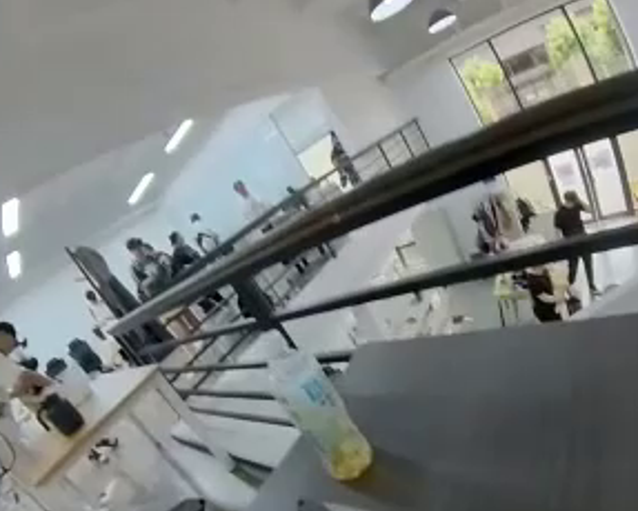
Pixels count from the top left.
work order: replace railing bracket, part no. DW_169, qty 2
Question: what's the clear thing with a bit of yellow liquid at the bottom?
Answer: a plastic bottle

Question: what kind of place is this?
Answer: a big indoor workspace with an upper level

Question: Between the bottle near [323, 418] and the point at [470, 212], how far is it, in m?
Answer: 8.07 m

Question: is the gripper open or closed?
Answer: can't tell, the gripper isn't clearly in view.

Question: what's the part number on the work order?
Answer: DW_169

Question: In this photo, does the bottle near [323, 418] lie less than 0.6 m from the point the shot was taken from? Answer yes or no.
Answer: yes

